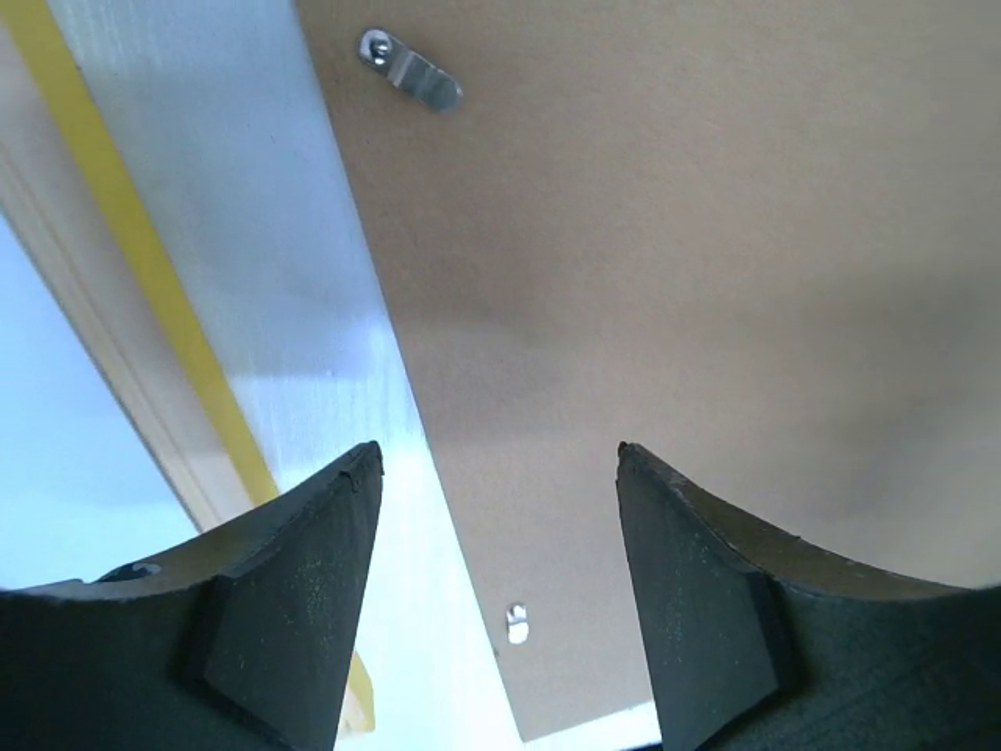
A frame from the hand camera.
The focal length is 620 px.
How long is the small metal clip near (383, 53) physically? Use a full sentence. Taking its longest dimension, the small metal clip near (383, 53) measures about 0.021m.
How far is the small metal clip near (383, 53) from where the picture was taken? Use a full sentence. The distance from the camera to the small metal clip near (383, 53) is 0.119m.
